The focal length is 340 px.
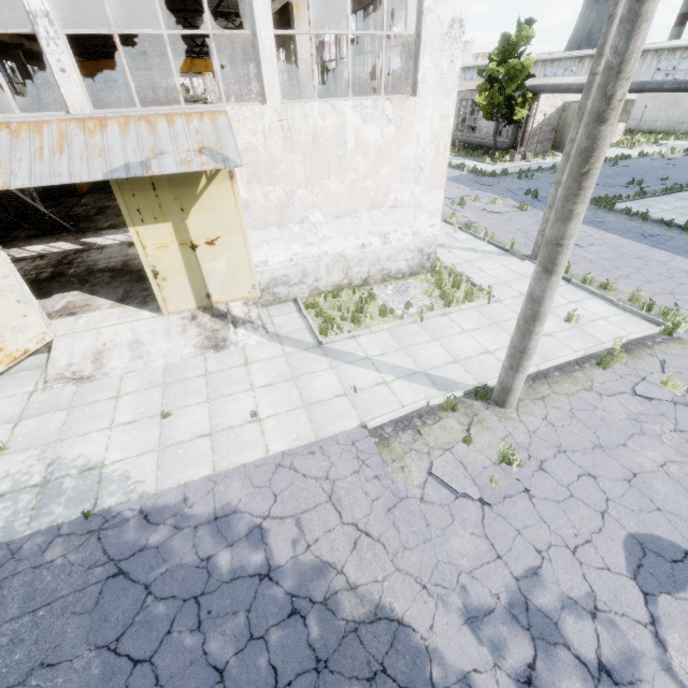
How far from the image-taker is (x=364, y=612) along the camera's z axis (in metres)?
4.62

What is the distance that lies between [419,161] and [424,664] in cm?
1132

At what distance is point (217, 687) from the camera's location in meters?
4.08

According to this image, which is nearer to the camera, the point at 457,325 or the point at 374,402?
the point at 374,402

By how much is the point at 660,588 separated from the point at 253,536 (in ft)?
19.2

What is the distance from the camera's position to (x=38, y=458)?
22.2 feet

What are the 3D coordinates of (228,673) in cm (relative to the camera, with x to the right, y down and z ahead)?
(-140, 400, 418)

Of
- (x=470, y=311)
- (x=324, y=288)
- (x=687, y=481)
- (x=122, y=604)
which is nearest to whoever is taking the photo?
(x=122, y=604)

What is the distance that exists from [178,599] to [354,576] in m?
2.47

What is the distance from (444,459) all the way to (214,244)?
8.01 metres

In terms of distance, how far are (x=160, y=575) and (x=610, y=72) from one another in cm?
893

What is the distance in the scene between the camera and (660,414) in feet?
23.4

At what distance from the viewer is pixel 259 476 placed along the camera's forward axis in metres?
6.29

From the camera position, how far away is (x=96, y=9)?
2086cm

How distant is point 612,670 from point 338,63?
67.2 ft

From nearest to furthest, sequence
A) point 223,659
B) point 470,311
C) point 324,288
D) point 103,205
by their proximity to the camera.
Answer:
point 223,659, point 470,311, point 324,288, point 103,205

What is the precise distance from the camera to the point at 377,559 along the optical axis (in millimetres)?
5129

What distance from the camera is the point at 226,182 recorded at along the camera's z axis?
8.84 m

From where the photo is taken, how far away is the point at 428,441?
22.3 feet

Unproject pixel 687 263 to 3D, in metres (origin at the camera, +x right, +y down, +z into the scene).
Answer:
(12.71, -2.96, 12.73)

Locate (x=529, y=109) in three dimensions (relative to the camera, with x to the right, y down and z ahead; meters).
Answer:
(15.14, -19.17, 28.08)

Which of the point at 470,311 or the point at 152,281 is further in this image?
the point at 470,311

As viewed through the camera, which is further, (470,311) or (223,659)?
(470,311)
